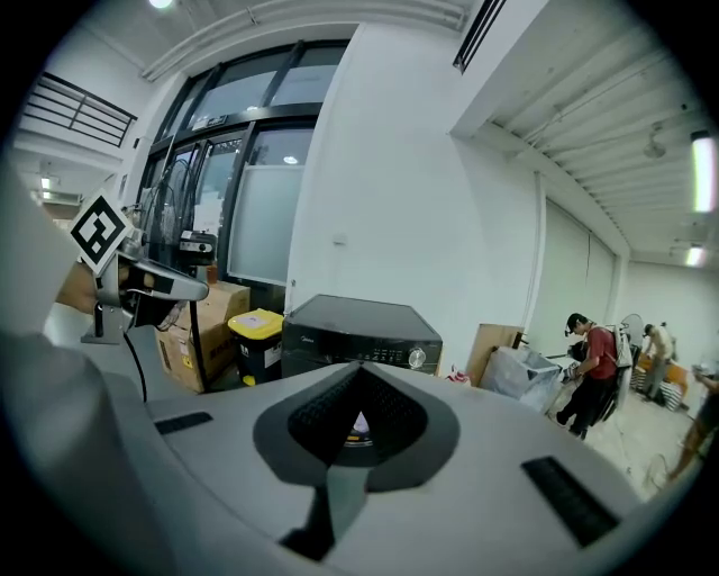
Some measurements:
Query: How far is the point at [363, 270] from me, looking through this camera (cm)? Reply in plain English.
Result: The z-distance from the camera to the point at [363, 270] is 126.4 centimetres.
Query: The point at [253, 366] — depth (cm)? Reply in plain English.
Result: Looking through the camera, the point at [253, 366] is about 102.9 centimetres away.
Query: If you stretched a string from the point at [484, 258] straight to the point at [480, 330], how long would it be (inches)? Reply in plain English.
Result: The direct distance between the point at [484, 258] and the point at [480, 330] works out to 25.5 inches.
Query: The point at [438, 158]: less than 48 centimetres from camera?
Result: no
